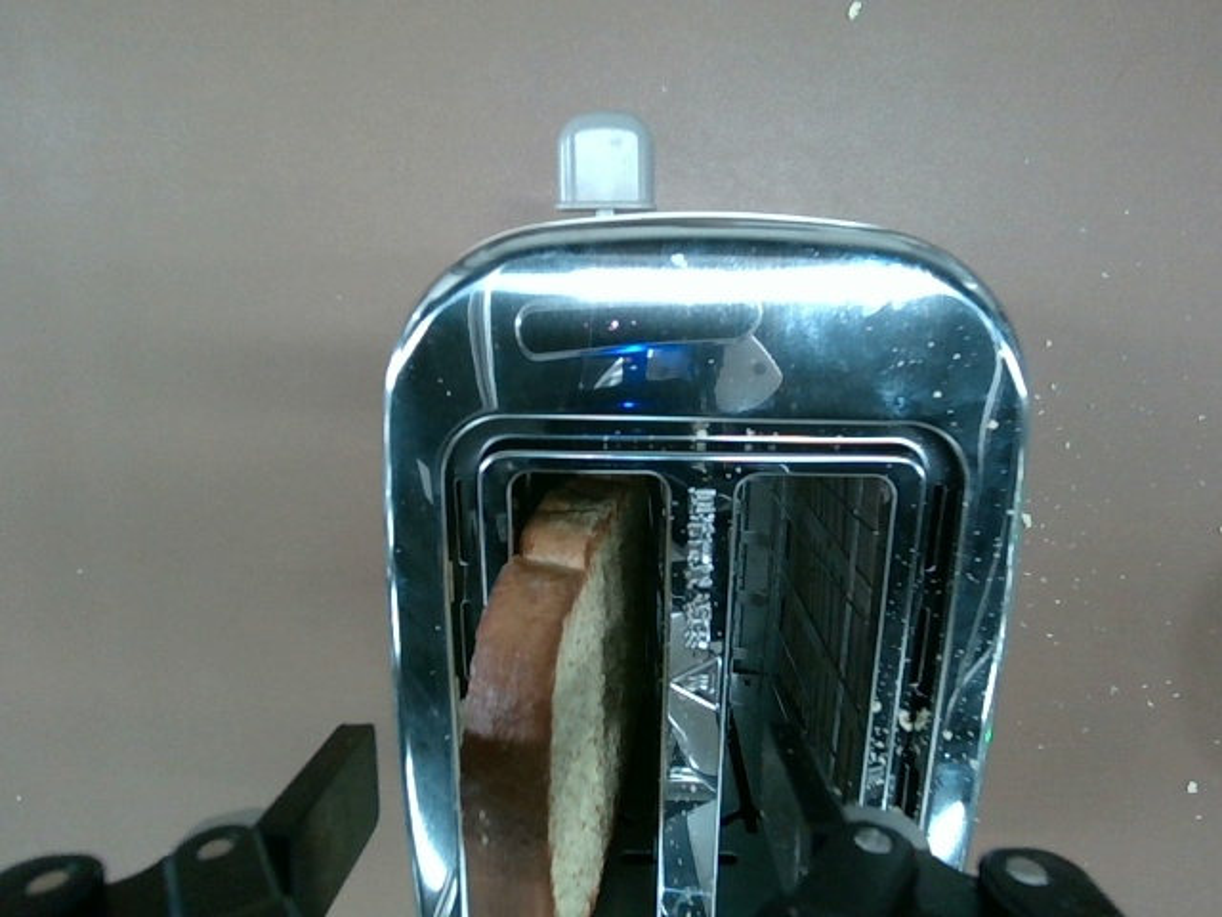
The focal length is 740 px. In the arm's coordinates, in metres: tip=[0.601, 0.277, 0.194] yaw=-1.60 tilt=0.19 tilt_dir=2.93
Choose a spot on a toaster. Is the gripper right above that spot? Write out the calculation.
Toaster: pixel (808, 386)
Going straight down, the gripper lands at: (571, 746)
Offset right in the image: about 0.053 m
Offset up in the image: about 0.077 m
Image right, in the arm's axes = (cos(yaw), sin(yaw)) = (cos(-1.60), sin(-1.60)) = (-0.029, -1.000)
Image up, in the arm's axes = (-sin(yaw), cos(yaw)) = (1.000, -0.029)
Move = offset right * image right + offset up * image up = 0.053 * (-0.029, -1.000) + 0.077 * (1.000, -0.029) = (0.075, -0.055) m
New position = tip + move = (0.601, 0.277) + (0.075, -0.055) = (0.676, 0.222) m
Length of the move = sqrt(0.075^2 + (-0.055)^2) = 0.093 m
Lined up (within 0.02 m)? 0.093 >= 0.02, so no
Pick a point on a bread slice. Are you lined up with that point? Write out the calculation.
Bread slice: pixel (558, 663)
Going straight down, the gripper lands at: (571, 746)
Offset right in the image: about -0.001 m
Offset up in the image: about 0.026 m
Image right, in the arm's axes = (cos(yaw), sin(yaw)) = (cos(-1.60), sin(-1.60)) = (-0.029, -1.000)
Image up, in the arm's axes = (-sin(yaw), cos(yaw)) = (1.000, -0.029)
Move = offset right * image right + offset up * image up = -0.001 * (-0.029, -1.000) + 0.026 * (1.000, -0.029) = (0.026, 0.000) m
New position = tip + move = (0.601, 0.277) + (0.026, 0.000) = (0.627, 0.277) m
Length of the move = sqrt(0.026^2 + 0.000^2) = 0.026 m
Lined up (within 0.02 m)? 0.026 >= 0.02, so no
